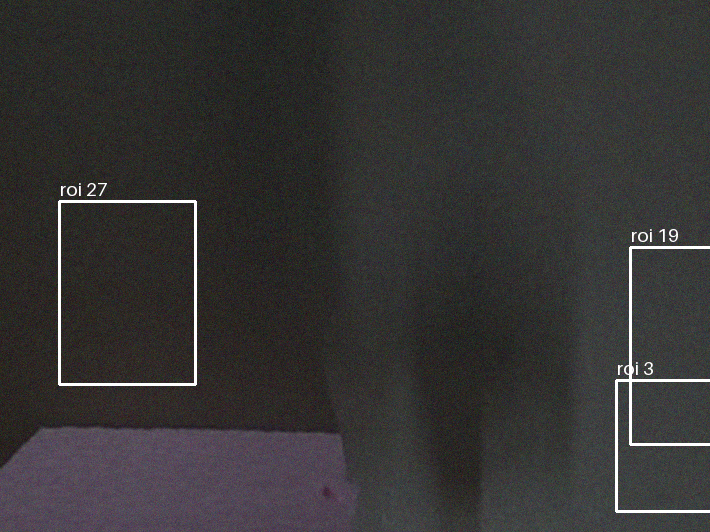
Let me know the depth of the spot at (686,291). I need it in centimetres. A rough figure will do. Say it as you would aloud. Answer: Eighteen centimetres.
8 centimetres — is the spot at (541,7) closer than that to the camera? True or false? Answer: False.
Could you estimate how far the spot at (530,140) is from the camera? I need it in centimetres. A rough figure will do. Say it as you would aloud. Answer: Seventeen centimetres.
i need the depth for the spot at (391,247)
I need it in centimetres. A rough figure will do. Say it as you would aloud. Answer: Seventeen centimetres.
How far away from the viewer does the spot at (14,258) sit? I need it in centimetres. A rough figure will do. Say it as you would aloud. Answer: Seventeen centimetres.
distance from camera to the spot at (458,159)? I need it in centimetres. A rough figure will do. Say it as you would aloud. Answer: Seventeen centimetres.
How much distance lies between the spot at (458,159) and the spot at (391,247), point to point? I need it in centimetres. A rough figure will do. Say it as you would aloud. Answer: Two centimetres.
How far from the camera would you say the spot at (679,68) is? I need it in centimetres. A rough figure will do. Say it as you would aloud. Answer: Seventeen centimetres.
